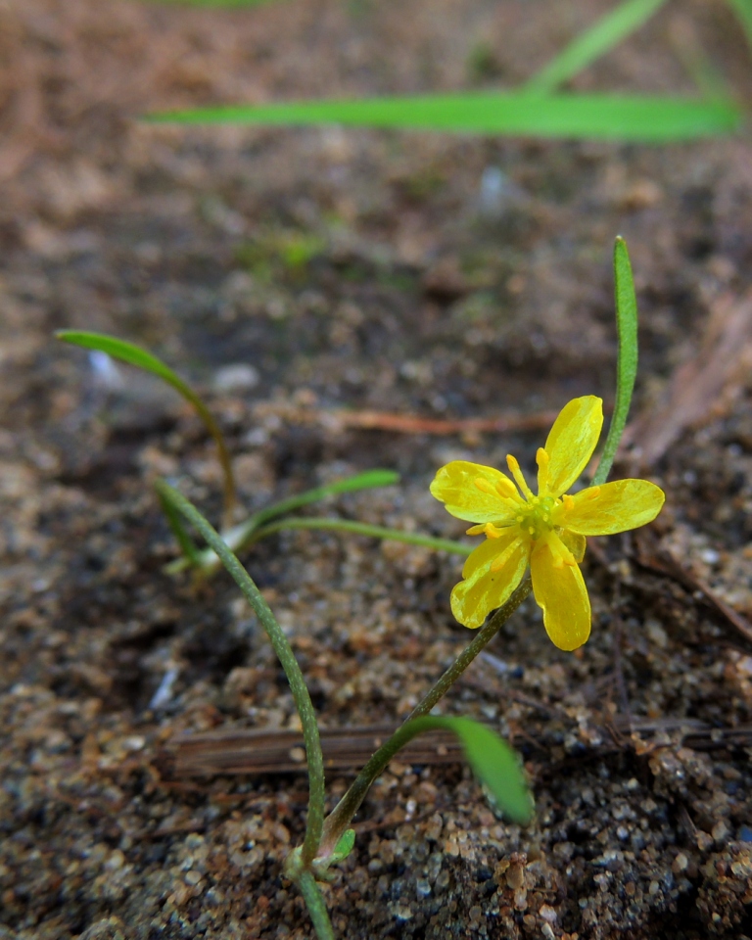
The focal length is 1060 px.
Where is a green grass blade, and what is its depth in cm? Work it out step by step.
Pixel: (497, 117)
Edge pixels: (150, 117), (737, 117)
Size in pixels = 737 - 150 = 587 px
Physical size: about 4.3 cm
Depth = focal length * physical size / size in pixels = 1060 * 4.3 / 587 = 7.8 cm
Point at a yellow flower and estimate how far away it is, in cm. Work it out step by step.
Pixel: (540, 524)
Edge pixels: (476, 626), (601, 402)
Size in pixels = sqrt((601 - 476)^2 + (626 - 402)^2) = 257 px
Physical size: about 1.0 cm
Depth = focal length * physical size / size in pixels = 1060 * 1.0 / 257 = 4.1 cm
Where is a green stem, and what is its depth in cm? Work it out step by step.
Pixel: (281, 653)
Edge pixels: (161, 480), (316, 850)
Size in pixels = sqrt((316 - 161)^2 + (850 - 480)^2) = 401 px
Physical size: about 1.6 cm
Depth = focal length * physical size / size in pixels = 1060 * 1.6 / 401 = 4.2 cm
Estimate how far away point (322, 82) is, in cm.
9.7
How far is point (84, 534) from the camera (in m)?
0.063
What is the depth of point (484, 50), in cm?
10.0
